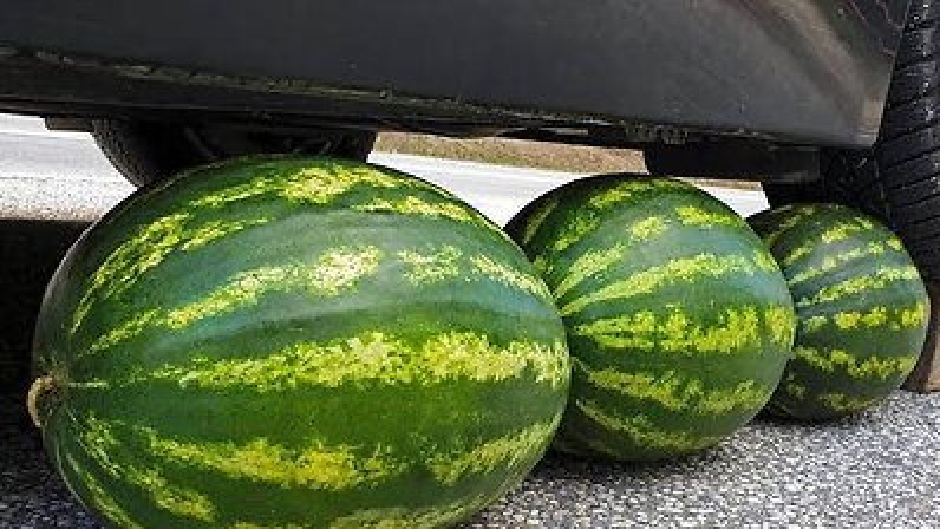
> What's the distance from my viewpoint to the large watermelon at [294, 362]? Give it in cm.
132
